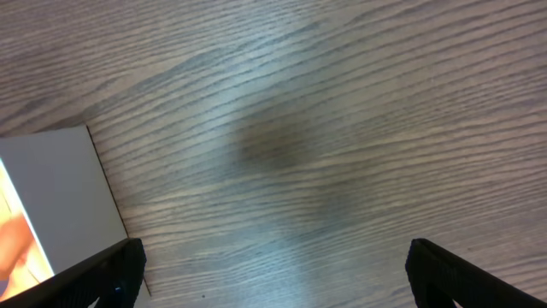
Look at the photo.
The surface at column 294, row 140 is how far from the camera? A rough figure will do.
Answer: 10 inches
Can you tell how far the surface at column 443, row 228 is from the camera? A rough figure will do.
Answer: 11 inches
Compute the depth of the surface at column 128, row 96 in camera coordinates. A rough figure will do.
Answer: 10 inches
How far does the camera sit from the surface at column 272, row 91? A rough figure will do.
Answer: 10 inches
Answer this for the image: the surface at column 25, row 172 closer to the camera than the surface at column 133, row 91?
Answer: yep
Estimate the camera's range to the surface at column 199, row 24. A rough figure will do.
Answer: 10 inches
